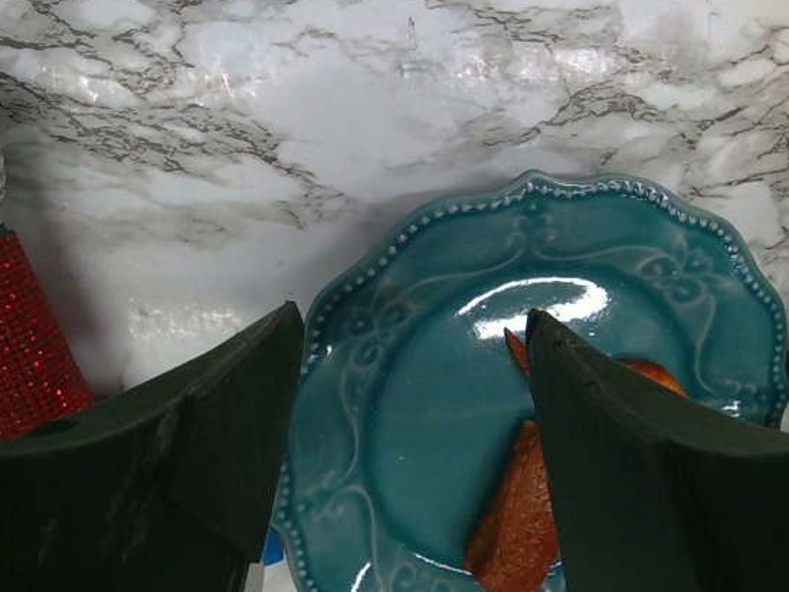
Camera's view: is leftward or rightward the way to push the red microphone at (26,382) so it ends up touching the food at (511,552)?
Rightward
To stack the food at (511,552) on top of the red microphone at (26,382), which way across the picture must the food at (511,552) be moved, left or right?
Left
